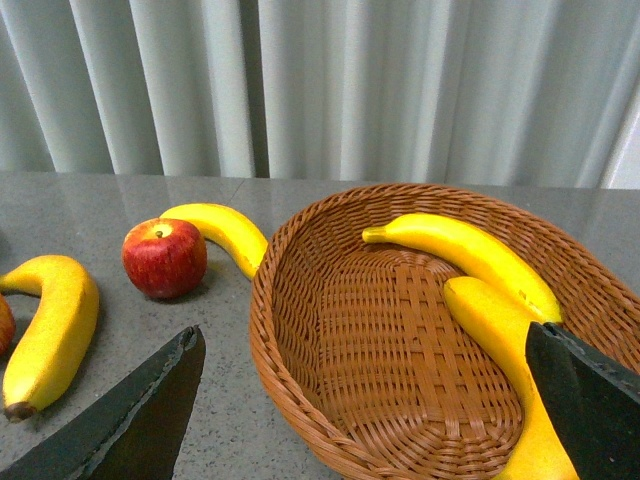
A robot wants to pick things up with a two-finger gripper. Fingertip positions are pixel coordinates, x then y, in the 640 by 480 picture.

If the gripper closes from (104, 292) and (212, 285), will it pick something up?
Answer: No

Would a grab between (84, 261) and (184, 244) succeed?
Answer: No

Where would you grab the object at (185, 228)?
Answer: [[115, 271], [215, 251]]

